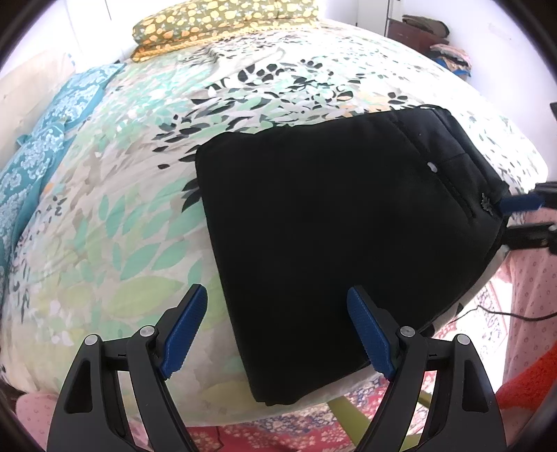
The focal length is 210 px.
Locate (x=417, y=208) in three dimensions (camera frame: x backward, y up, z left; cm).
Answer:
(-13.9, 1.7, -11.0)

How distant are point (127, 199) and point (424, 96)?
601 millimetres

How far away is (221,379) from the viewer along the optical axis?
127mm

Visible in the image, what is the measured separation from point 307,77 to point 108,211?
0.44 metres

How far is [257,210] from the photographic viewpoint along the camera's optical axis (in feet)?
0.53

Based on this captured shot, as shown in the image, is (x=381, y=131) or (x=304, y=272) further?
(x=381, y=131)

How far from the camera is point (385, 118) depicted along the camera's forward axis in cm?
18.9

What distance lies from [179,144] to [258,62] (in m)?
0.35

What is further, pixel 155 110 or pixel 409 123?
pixel 155 110

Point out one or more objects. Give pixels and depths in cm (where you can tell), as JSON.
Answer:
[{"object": "floral bedsheet", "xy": [115, 243], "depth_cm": 20.1}, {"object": "teal blanket", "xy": [38, 153]}, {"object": "yellow patterned pillow", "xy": [222, 24]}]

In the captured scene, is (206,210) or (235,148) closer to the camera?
(206,210)

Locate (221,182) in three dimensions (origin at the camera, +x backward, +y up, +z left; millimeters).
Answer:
(-184, 42, 48)

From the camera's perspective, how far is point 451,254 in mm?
118

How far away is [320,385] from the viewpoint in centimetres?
10.4

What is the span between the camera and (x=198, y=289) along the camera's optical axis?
4.15 inches

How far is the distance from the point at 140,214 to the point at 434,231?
0.29m

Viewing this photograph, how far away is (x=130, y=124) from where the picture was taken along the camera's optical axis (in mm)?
349

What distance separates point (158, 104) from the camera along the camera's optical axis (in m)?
0.38
